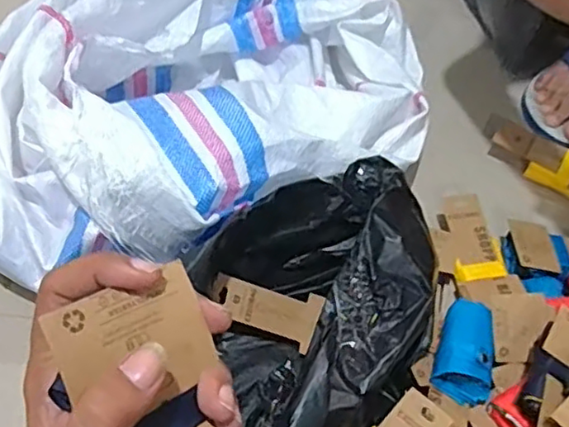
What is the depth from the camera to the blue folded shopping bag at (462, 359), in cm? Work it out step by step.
Edges: (479, 302), (456, 403)
Real span parallel to the image plane ≈ 10.6 cm
Apparent span = √((479 − 456)² + (403 − 302)²) = 104 px
Focal length ≈ 620 px
Distance from the camera = focal length × real span ÷ apparent span = 620 × 10.6 ÷ 104 = 63.2 cm
